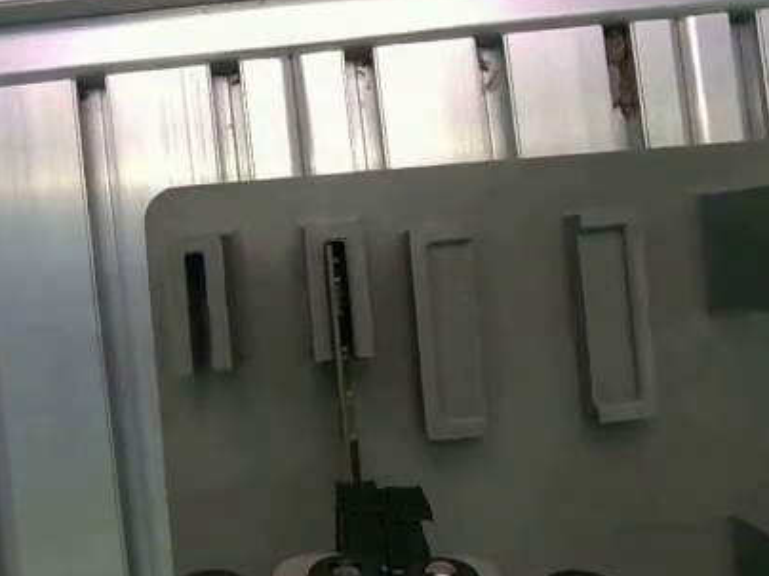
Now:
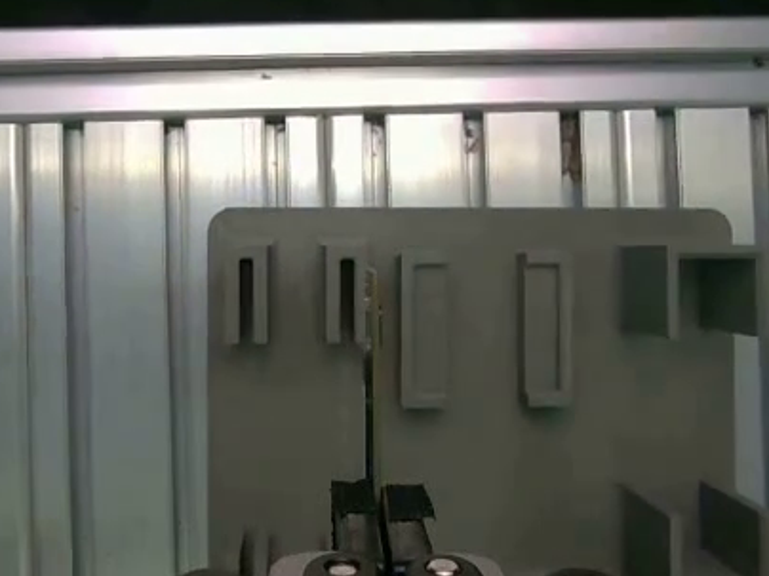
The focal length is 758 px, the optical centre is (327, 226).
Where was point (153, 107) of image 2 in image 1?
[61, 63]
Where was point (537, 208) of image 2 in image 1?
[586, 154]
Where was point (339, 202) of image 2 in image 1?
[320, 168]
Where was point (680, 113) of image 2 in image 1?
[762, 15]
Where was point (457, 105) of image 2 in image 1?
[466, 27]
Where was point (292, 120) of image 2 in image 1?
[248, 65]
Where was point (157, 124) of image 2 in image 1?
[67, 86]
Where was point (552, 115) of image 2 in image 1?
[593, 30]
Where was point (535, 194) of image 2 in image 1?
[580, 138]
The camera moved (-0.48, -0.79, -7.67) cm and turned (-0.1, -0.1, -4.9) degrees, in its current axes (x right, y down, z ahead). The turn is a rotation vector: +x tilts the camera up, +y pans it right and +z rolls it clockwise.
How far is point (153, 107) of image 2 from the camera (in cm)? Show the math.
Same point in image 1: (61, 63)
Lens distortion: small
With the camera's turn undone = (61, 63) rotated by (0.1, 0.1, 4.9) degrees = (77, 40)
Parallax in x = 77 - 153 = -76 px
Pixels from centre = 77 - 327 = -250 px
Depth = (focal length * move right - pixels from centre * move ahead) / parallax = (758 * (-0.48) - (-250) * (-7.67)) / (-76) = (-363.84 - 1917.5) / (-76) = -2281.34 / (-76) = 30.0 cm
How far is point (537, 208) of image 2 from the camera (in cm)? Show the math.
Same point in image 1: (586, 154)
Lens distortion: small
With the camera's turn undone = (586, 154) rotated by (0.1, 0.1, 4.9) degrees = (593, 175)
Parallax in x = 593 - 537 = 56 px
Pixels from centre = 593 - 327 = 266 px
Depth = (focal length * move right - pixels from centre * move ahead) / parallax = (758 * (-0.48) - 266 * (-7.67)) / 56 = (-363.84 - (-2040.22)) / 56 = 1676.38 / 56 = 29.9 cm
